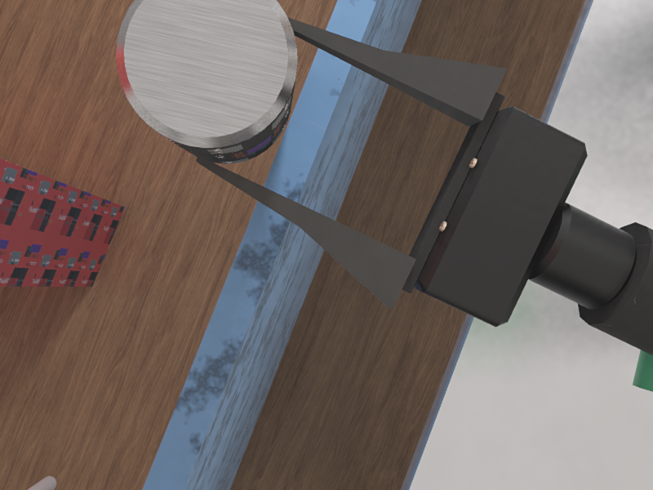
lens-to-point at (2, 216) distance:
35.0 in
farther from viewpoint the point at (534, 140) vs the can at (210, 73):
The point at (534, 140)
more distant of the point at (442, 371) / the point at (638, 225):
The point at (442, 371)
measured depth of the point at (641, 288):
12.8 in
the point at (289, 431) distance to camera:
52.0 in
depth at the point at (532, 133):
13.1 in
